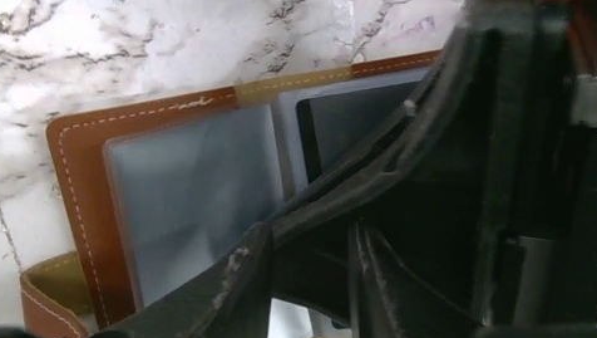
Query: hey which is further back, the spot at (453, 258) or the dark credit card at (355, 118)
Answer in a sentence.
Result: Of the spot at (453, 258) and the dark credit card at (355, 118), the one farther from the camera is the dark credit card at (355, 118).
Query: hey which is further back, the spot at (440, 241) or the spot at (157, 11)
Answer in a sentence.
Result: Of the spot at (440, 241) and the spot at (157, 11), the one farther from the camera is the spot at (157, 11).
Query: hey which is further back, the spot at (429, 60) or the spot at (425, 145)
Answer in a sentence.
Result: Of the spot at (429, 60) and the spot at (425, 145), the one farther from the camera is the spot at (429, 60).
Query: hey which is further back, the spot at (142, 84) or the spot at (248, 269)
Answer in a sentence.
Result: Of the spot at (142, 84) and the spot at (248, 269), the one farther from the camera is the spot at (142, 84).
